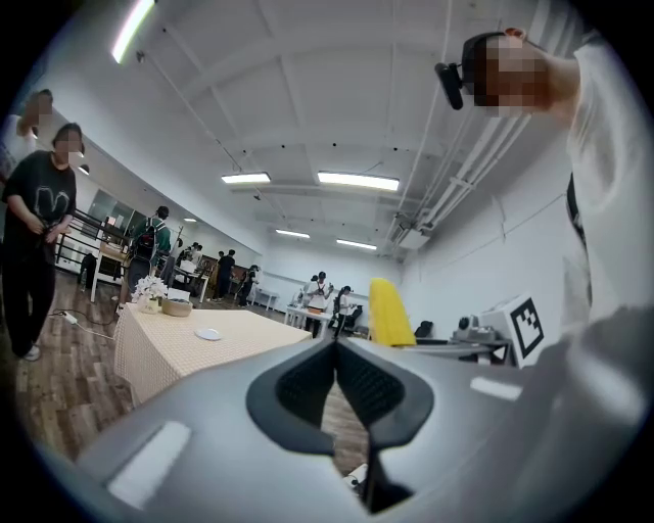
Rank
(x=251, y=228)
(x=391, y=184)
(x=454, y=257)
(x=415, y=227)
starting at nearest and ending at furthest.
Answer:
1. (x=391, y=184)
2. (x=454, y=257)
3. (x=415, y=227)
4. (x=251, y=228)

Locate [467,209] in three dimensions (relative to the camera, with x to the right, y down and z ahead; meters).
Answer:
(2.307, -0.863, 2.022)

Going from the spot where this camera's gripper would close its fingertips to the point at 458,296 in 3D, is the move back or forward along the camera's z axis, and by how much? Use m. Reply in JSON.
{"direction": "forward", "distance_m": 1.874}

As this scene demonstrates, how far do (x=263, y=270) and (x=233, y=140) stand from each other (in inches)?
175.41

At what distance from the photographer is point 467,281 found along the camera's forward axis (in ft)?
6.022

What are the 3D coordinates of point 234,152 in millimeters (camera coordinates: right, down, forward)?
(-2221, -2520, 2804)

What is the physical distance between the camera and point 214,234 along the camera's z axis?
5617mm

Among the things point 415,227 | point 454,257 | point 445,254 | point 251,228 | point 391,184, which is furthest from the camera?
point 251,228

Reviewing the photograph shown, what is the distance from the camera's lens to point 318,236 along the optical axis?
18.614 feet

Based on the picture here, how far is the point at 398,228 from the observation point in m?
3.362

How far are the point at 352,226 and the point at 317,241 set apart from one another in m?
1.584

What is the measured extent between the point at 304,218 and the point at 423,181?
361.6 centimetres

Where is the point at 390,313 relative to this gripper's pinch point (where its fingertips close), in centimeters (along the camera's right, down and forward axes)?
(5.7, 0.2, 4.4)

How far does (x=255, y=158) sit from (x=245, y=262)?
3747 mm

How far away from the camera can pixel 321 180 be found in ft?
7.393

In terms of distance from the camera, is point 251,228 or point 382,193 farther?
point 251,228

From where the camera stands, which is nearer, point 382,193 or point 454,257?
point 454,257

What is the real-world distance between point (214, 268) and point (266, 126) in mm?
5482

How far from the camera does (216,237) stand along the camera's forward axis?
18.328 feet

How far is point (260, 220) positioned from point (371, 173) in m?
4.309

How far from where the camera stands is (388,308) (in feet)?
0.515

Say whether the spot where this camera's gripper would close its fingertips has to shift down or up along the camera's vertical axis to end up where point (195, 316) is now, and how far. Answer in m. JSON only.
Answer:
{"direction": "down", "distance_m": 0.327}

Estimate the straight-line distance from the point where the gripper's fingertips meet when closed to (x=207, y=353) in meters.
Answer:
0.736

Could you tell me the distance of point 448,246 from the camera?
2.576m

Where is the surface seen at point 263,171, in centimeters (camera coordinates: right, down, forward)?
(-166.6, -223.6, 333.5)

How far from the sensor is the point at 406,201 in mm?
3114

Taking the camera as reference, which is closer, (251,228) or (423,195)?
(423,195)
